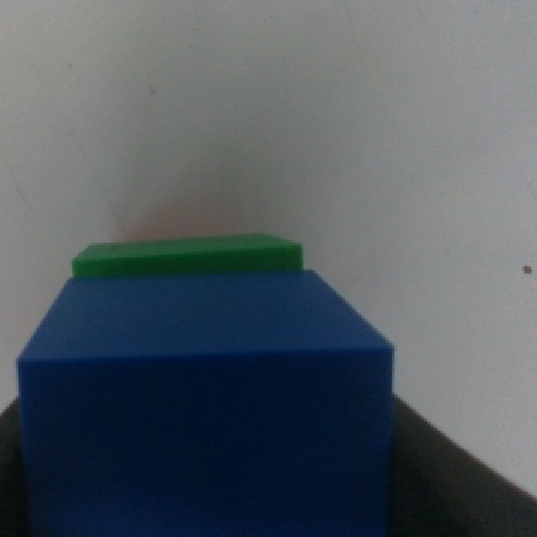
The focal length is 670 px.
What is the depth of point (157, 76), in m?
0.233
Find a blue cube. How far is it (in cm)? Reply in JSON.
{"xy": [208, 403], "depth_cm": 9.8}
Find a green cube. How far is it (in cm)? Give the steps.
Pixel: (188, 257)
Endpoints: (73, 260), (301, 252)
Size in the image = sqrt((301 - 73)^2 + (260 - 252)^2) = 228 px
Actual size: about 7.4 cm
Distance from the camera = focal length * actual size / size in the image = 670 * 7.4 / 228 = 21.7 cm
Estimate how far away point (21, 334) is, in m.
0.243
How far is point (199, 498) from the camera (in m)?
0.099
